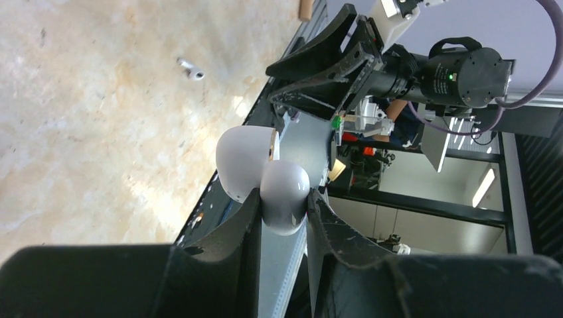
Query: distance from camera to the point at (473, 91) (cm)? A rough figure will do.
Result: about 28 cm
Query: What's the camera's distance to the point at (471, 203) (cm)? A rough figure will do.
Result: about 419 cm
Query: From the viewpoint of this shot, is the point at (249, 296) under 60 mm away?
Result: no
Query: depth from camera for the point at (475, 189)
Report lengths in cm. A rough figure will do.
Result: about 431 cm
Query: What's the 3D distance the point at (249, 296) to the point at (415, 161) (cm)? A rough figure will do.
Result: about 552 cm
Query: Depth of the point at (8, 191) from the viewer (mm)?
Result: about 179 mm
